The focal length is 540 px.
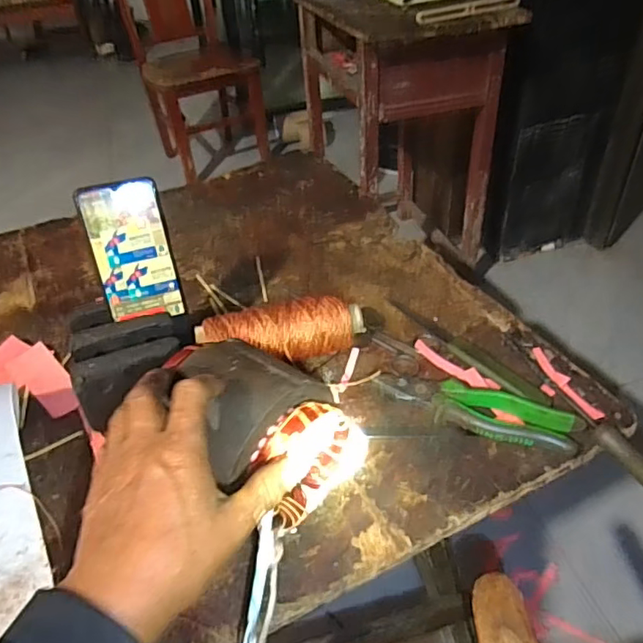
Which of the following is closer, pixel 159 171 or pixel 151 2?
pixel 151 2

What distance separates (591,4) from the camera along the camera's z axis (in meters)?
1.340

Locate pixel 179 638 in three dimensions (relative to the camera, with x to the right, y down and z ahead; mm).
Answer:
(-103, 230, 394)

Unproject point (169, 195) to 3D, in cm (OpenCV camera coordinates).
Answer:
(-25.1, -20.7, 89.8)

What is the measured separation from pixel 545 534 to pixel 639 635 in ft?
0.659

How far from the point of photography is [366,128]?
48.61 inches

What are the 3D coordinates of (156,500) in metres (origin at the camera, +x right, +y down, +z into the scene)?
(-0.093, 0.101, 0.307)

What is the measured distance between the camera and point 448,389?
529mm

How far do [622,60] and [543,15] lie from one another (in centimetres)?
28.5

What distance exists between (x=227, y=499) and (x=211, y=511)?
0.058 ft

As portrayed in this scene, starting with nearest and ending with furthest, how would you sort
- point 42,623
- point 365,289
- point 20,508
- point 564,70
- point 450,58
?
point 42,623 → point 20,508 → point 365,289 → point 450,58 → point 564,70

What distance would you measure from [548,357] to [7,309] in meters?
0.662

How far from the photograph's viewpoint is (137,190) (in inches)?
21.25

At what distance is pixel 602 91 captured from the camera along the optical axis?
1.481 metres

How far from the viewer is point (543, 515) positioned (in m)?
1.040

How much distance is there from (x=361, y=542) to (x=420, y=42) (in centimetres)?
105.3

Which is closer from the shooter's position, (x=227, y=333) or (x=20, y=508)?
(x=20, y=508)

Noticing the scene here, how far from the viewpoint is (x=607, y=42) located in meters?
1.406

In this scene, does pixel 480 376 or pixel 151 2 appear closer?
pixel 480 376

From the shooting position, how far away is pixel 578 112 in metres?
1.510

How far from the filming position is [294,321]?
559 mm

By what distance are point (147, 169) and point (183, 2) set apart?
71.7 centimetres

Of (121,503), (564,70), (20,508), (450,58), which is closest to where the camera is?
(121,503)
